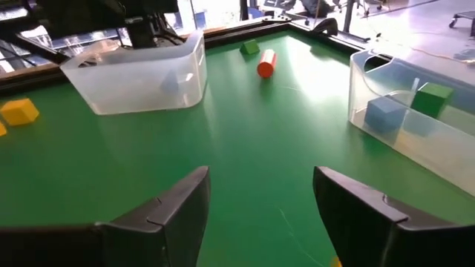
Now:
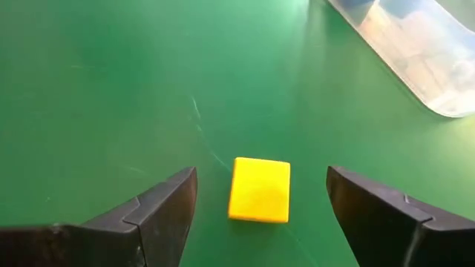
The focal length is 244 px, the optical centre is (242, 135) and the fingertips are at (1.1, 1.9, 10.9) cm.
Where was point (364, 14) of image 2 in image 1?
[395, 137]
